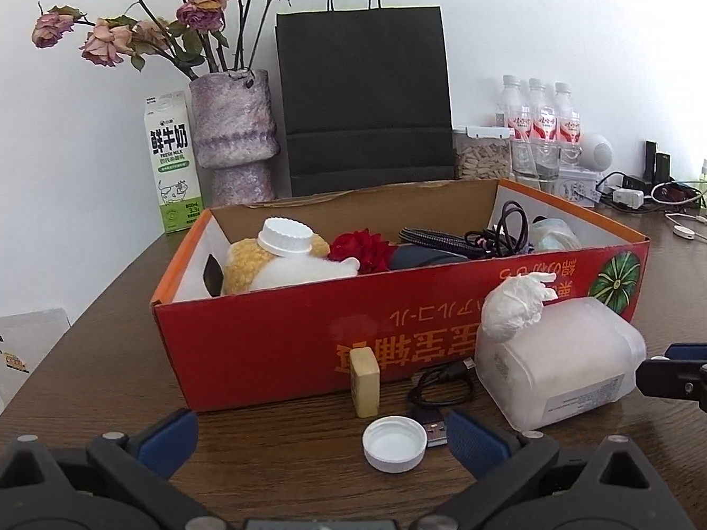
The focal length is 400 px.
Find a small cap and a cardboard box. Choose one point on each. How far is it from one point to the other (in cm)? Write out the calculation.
Small cap: pixel (395, 441), depth ≈ 17.7 cm
Cardboard box: pixel (268, 345), depth ≈ 19.8 cm
Difference across the image ≈ 7.5 cm
Depth difference = 19.8 - 17.7 = 2.1 cm
Distance = √(difference across the image² + depth difference²) = √(7.5² + 2.1²) = 7.8 cm
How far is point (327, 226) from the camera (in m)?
0.406
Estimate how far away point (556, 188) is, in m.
0.562
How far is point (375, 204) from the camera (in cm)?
40.1
